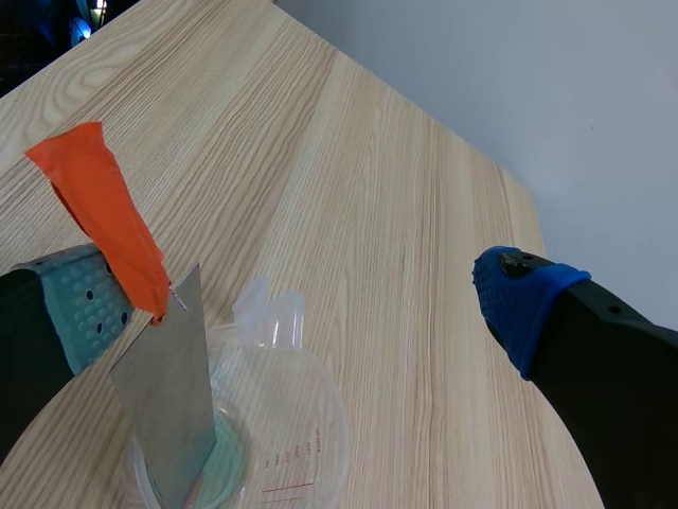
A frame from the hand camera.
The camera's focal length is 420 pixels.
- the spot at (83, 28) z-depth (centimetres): 93.7
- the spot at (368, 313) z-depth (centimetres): 35.6
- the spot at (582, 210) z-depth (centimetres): 65.3
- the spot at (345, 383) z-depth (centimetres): 30.7
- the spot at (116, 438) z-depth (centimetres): 21.1
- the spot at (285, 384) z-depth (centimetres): 27.8
